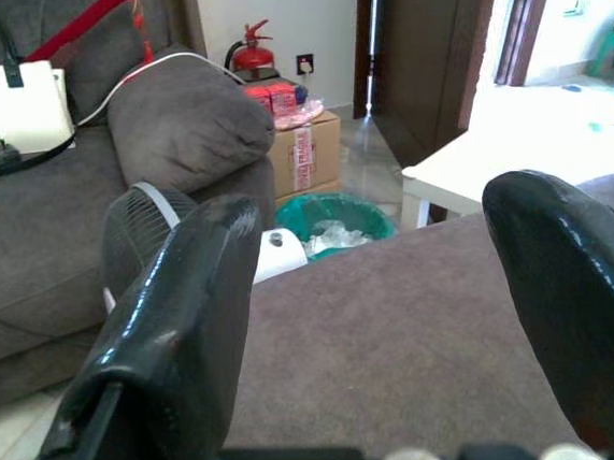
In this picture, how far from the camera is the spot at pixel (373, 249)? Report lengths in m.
0.411 metres
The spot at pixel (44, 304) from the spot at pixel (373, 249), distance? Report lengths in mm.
587 millimetres
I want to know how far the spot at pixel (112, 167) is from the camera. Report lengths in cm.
84.8 centimetres
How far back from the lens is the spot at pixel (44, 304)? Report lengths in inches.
28.1 inches
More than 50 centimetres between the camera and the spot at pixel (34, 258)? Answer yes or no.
Yes
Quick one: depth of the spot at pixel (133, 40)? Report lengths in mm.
1018 millimetres
